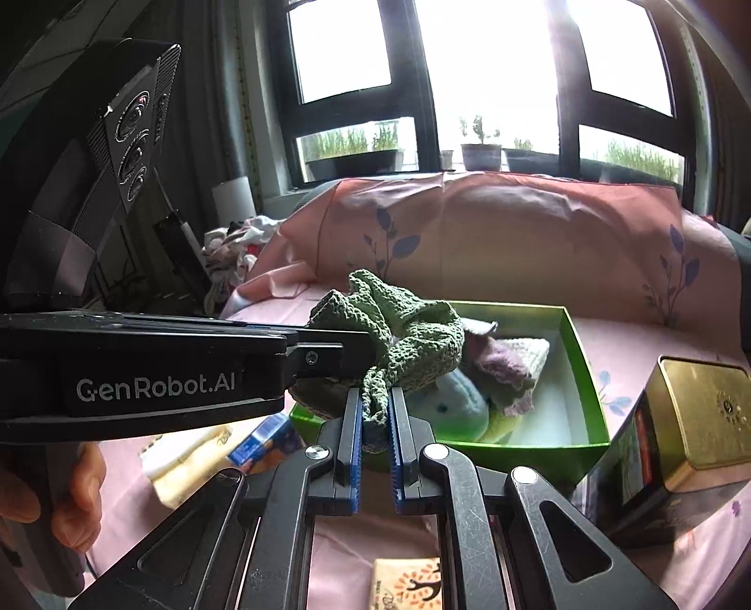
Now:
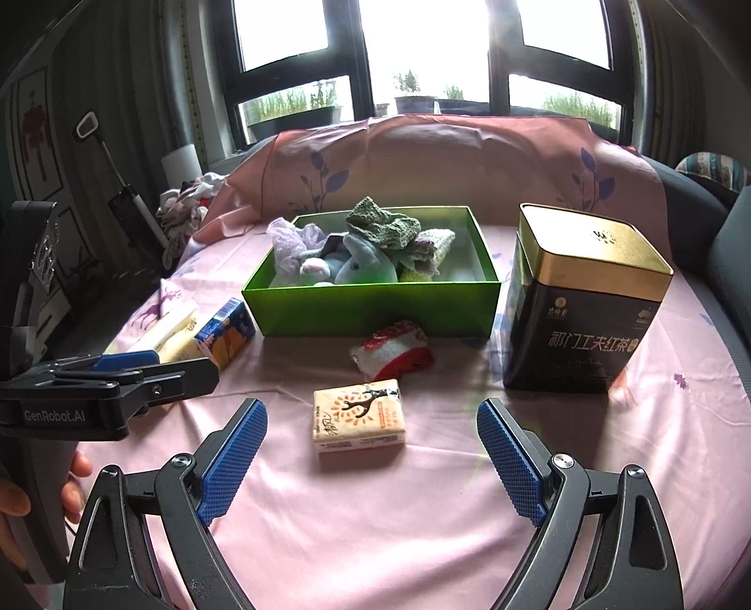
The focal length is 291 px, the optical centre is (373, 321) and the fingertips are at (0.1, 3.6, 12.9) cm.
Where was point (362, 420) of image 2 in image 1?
[430, 604]
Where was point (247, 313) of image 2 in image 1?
[294, 433]
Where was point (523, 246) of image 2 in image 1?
[653, 422]
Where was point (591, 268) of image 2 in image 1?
[717, 472]
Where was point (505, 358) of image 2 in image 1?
[588, 513]
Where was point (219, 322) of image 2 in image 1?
[259, 443]
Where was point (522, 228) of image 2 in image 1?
[654, 394]
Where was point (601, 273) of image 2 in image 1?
[722, 472]
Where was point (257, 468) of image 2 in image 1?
out of view
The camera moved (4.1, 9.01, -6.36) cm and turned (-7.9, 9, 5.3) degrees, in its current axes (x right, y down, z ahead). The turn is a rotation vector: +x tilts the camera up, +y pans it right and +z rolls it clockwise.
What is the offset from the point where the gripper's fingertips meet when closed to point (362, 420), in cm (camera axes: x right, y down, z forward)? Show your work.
Match in image 1: (430, 604)
Lens distortion: too large to triangulate
Depth: about 21.4 cm
Right of the camera: about -0.8 cm
Down from the camera: about 7.6 cm
Offset = (right, down, depth) - fingertips = (-0.8, 7.6, 21.4) - (0.1, 3.6, 12.9) = (-0.9, 4.0, 8.5) cm
Would closing now pinch that exact spot? no
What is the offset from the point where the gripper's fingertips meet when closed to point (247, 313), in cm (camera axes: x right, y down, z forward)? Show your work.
Match in image 1: (294, 433)
Lens distortion: too large to triangulate
Depth: about 32.6 cm
Right of the camera: about -15.2 cm
Down from the camera: about -1.0 cm
Offset = (right, down, depth) - fingertips = (-15.2, -1.0, 32.6) - (0.1, 3.6, 12.9) = (-15.3, -4.6, 19.7) cm
Would closing now pinch that exact spot? no
